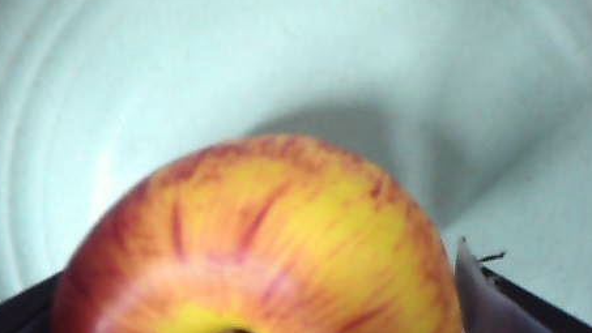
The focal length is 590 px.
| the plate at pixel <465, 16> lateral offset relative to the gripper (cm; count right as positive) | +4 |
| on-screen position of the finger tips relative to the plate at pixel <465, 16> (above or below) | below |
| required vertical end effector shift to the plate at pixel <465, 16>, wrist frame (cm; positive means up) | +5 |
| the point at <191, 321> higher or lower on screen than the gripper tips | lower |
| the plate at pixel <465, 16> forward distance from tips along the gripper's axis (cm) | 3 |
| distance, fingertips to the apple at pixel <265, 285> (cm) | 5 |
